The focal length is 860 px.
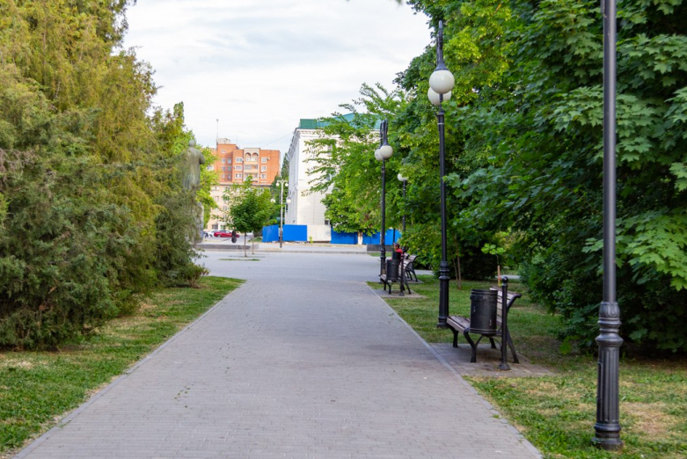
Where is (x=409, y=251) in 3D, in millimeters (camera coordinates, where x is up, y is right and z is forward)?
(-706, 2143, 28296)

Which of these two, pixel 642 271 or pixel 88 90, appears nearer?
pixel 642 271

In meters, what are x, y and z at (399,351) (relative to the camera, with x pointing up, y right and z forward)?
(-1.80, 0.83, 12.79)

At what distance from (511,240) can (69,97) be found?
12663mm

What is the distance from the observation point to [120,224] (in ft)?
44.3

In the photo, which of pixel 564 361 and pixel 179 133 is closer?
pixel 564 361

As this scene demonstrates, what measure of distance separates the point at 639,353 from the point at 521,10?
5.12 m

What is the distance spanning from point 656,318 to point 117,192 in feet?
29.6

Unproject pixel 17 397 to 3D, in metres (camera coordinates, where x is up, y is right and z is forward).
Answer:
(-1.69, -3.28, 8.52)

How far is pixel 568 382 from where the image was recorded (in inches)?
403

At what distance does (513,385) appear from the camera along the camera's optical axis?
9970mm

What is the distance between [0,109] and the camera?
11121 millimetres

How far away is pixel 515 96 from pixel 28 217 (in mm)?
7171

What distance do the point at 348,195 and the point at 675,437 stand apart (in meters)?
28.3

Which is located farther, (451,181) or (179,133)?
(179,133)

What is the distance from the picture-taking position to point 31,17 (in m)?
15.5

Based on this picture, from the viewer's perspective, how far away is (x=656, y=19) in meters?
10.9

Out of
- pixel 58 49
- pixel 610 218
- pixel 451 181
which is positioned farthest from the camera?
pixel 451 181

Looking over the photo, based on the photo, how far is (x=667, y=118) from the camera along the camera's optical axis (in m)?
9.77

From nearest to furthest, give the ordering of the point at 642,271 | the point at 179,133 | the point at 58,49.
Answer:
the point at 642,271, the point at 58,49, the point at 179,133

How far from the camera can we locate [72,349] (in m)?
12.2

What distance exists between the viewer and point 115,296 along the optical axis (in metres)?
15.0

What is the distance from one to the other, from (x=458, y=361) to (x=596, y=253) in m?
2.32
